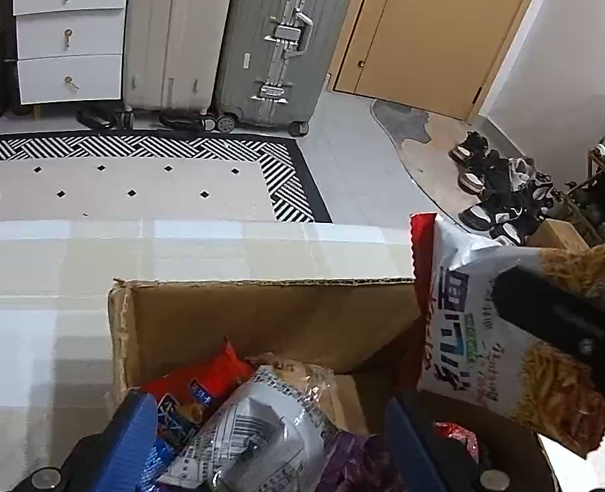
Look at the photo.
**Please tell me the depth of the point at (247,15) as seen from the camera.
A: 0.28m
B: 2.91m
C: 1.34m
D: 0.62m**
C

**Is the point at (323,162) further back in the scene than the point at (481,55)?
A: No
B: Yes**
A

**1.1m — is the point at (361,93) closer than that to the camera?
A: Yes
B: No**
B

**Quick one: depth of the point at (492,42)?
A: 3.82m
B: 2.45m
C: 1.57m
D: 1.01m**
B

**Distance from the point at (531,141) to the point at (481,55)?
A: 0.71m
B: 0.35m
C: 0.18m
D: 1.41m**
A

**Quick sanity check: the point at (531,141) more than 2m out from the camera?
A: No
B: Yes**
B

